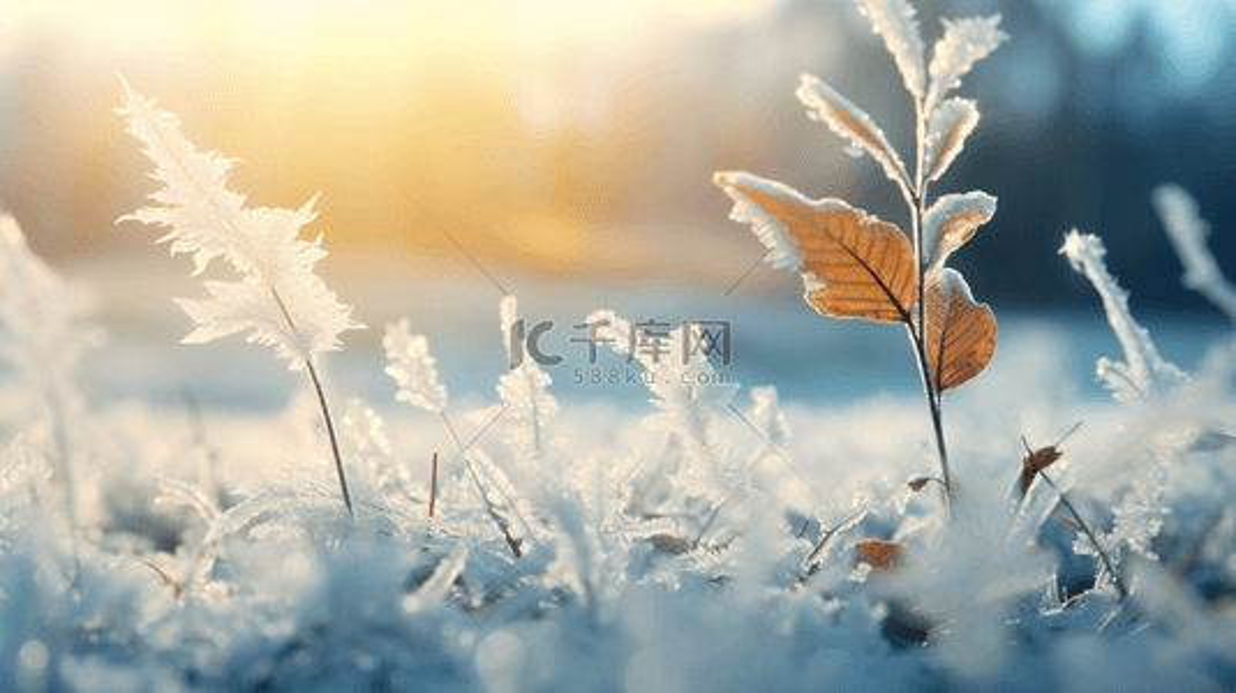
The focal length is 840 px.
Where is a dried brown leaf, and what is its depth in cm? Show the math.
Location: (842, 255)
Endpoints: (719, 176), (911, 306)
Span in pixels = √((911 − 719)² + (306 − 176)²) = 232 px
Real span ≈ 6.1 cm
Distance from the camera = focal length × real span / span in pixels = 840 × 6.1 / 232 = 22.1 cm
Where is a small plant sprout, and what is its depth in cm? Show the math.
Location: (250, 250)
Endpoints: (125, 84), (352, 513)
Span in pixels = √((352 − 125)² + (513 − 84)²) = 485 px
Real span ≈ 12.4 cm
Distance from the camera = focal length × real span / span in pixels = 840 × 12.4 / 485 = 21.5 cm
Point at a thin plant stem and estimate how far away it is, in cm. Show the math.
Location: (920, 296)
Endpoints: (916, 98), (948, 518)
Span in pixels = √((948 − 916)² + (518 − 98)²) = 421 px
Real span ≈ 11.5 cm
Distance from the camera = focal length × real span / span in pixels = 840 × 11.5 / 421 = 22.9 cm
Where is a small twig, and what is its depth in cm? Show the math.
Location: (1089, 534)
Endpoints: (1043, 470), (1128, 594)
Span in pixels = √((1128 − 1043)² + (594 − 470)²) = 150 px
Real span ≈ 3.8 cm
Distance from the camera = focal length × real span / span in pixels = 840 × 3.8 / 150 = 21.3 cm
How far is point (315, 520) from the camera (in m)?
0.225
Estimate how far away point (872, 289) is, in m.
0.227
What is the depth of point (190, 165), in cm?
20.8
